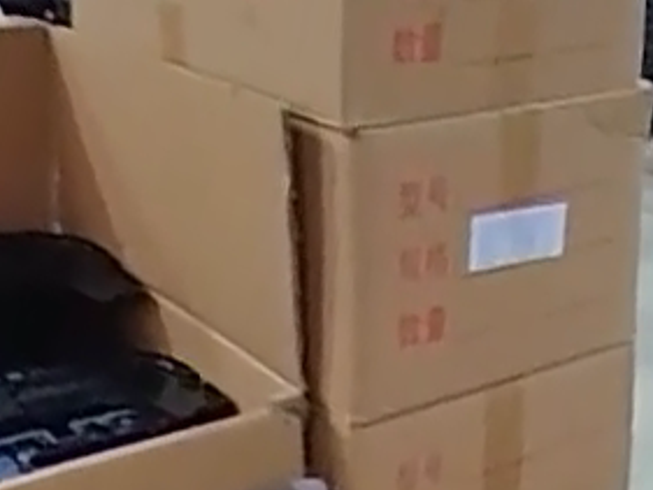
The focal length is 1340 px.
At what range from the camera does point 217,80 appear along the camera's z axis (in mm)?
1213

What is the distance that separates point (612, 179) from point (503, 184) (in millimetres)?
124

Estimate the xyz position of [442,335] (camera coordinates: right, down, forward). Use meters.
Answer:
(0.102, 0.079, 1.178)

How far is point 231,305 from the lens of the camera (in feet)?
4.26

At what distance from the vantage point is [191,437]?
3.702ft

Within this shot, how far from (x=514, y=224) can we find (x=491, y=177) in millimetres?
48

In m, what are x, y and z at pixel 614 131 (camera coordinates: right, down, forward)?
(0.268, -0.106, 1.238)

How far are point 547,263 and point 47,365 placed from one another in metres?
0.49

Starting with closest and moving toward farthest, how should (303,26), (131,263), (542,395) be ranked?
(303,26) < (542,395) < (131,263)

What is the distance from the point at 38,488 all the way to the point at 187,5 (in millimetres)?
470

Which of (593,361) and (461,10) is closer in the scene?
(461,10)

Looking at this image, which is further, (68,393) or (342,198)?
(68,393)

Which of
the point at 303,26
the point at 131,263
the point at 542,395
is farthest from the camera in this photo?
the point at 131,263

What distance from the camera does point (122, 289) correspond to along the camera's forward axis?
144.5cm

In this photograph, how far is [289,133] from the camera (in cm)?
112.4

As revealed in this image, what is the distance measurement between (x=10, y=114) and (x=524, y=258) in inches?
26.64

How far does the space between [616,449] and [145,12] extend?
64.0 centimetres

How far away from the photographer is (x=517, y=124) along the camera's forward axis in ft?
3.87

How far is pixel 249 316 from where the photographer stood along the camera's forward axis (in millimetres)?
1271

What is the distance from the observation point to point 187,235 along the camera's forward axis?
1335 mm

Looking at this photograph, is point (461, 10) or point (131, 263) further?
point (131, 263)

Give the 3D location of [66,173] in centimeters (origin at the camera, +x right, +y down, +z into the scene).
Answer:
(-29.0, -8.1, 150.6)

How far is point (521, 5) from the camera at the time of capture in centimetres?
113.8
